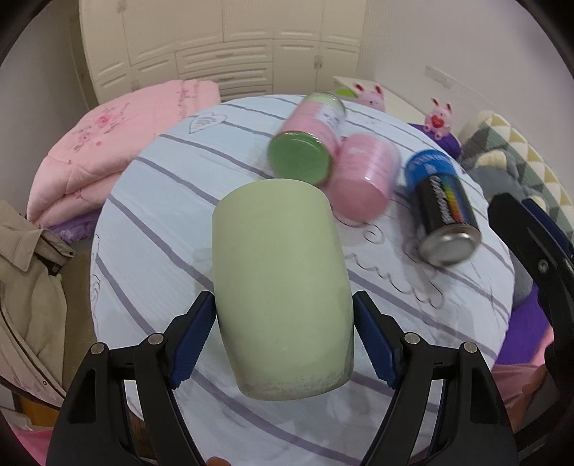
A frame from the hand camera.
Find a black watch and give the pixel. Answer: I can't tell, because I don't see any black watch.
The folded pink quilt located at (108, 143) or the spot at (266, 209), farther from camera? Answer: It would be the folded pink quilt located at (108, 143).
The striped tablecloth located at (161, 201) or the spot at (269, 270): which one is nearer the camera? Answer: The spot at (269, 270) is closest.
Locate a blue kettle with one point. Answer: No blue kettle in view, so I can't say.
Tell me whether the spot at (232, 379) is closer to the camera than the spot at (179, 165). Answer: Yes.
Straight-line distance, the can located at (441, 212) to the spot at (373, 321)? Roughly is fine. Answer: My estimate is 13 centimetres.
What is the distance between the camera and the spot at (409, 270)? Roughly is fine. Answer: The depth is 17 centimetres.
